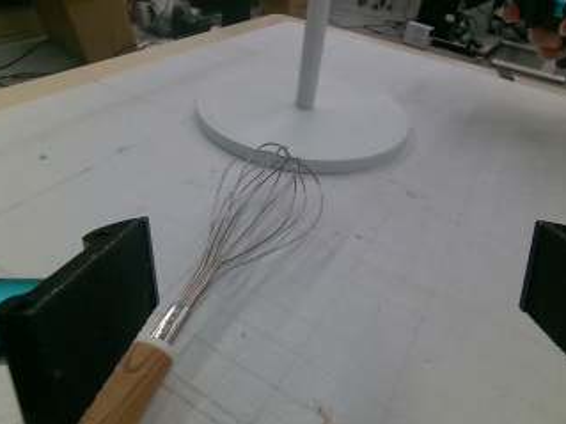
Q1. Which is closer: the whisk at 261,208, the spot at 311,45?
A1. The whisk at 261,208

